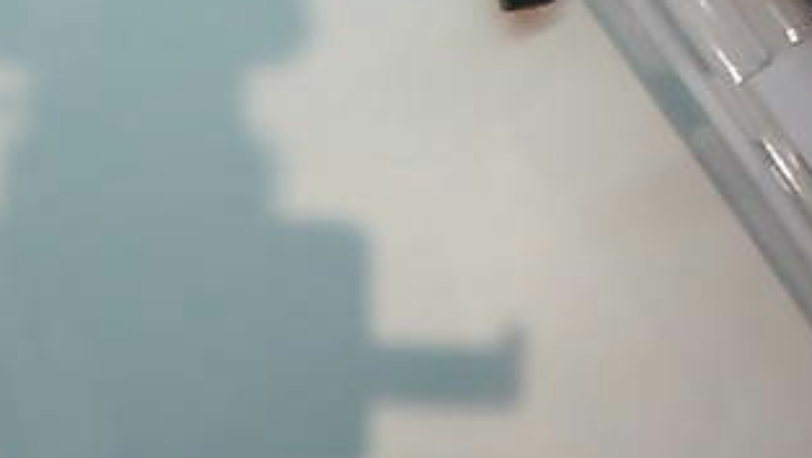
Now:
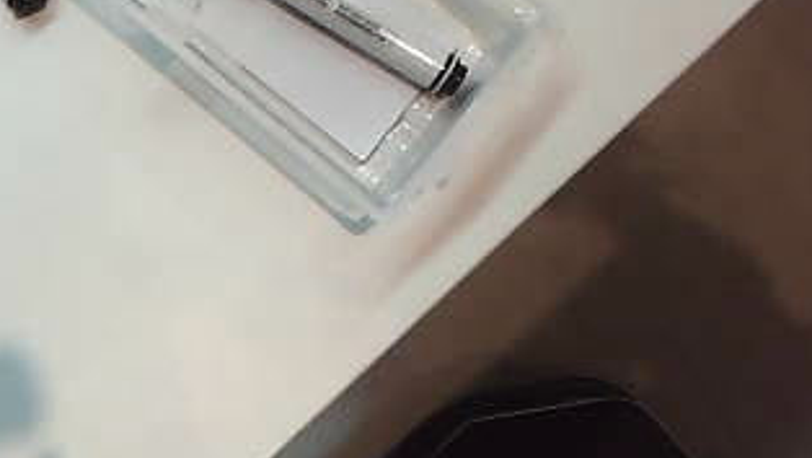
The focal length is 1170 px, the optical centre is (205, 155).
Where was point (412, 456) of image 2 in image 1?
hidden
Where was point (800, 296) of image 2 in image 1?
out of view
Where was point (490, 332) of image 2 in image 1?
out of view
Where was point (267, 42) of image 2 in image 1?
out of view
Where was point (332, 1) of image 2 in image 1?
out of view
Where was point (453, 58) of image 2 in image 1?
out of view
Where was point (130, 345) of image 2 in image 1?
out of view
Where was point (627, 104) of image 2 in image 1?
out of view
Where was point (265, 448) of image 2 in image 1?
out of view
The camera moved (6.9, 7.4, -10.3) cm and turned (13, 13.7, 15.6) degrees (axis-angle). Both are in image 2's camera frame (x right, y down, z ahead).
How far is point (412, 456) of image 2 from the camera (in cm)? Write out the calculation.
Same point in image 1: hidden, so can't triangulate
Depth ≈ 108.7 cm
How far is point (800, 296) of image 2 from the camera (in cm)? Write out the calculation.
Same point in image 1: out of view, so can't triangulate
Depth ≈ 120.8 cm
